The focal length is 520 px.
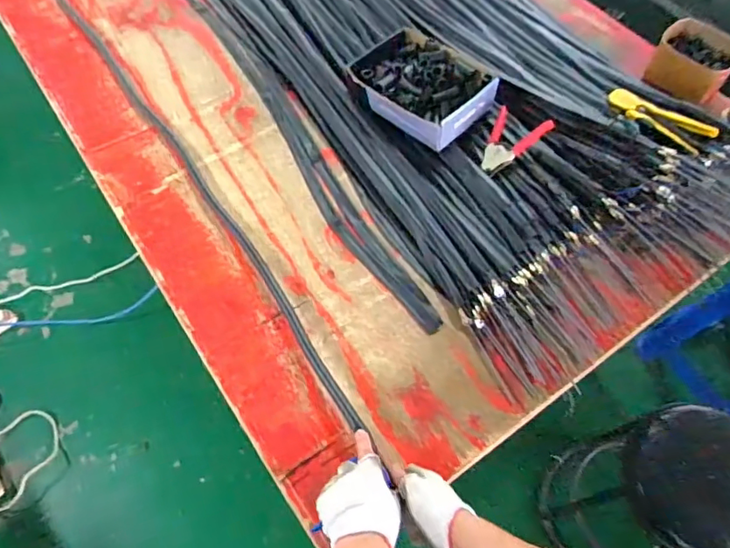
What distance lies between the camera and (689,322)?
52.04 inches

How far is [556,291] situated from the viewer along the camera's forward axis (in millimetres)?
865

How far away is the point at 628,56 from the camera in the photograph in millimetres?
1249

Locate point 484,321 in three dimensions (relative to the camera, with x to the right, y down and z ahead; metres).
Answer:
(0.200, 0.080, 0.856)

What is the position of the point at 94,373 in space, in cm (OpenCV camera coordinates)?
(-80.0, 30.0, 157.2)

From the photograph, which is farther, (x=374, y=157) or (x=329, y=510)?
(x=374, y=157)

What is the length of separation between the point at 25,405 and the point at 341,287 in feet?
3.940

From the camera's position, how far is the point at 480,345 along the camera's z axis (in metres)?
0.850

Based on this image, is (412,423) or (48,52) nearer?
(412,423)

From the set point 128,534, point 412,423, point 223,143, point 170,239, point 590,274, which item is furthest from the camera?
point 128,534

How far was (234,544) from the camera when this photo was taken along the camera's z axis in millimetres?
1421

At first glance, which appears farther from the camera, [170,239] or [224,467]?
[224,467]

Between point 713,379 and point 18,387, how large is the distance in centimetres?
197.2

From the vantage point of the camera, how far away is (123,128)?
1130 millimetres

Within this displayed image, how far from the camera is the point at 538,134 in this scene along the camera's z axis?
101.6 cm

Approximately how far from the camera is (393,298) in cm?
90.2

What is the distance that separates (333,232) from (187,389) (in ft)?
2.646

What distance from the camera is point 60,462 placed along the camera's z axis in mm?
1485

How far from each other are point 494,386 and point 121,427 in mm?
1177

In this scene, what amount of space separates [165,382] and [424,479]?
1079 mm

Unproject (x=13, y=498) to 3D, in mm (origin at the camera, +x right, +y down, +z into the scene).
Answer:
(-961, 620, 1444)

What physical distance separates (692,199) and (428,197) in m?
0.460

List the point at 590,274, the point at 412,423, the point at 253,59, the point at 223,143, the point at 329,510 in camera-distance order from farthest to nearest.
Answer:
the point at 253,59 > the point at 223,143 > the point at 590,274 > the point at 412,423 > the point at 329,510
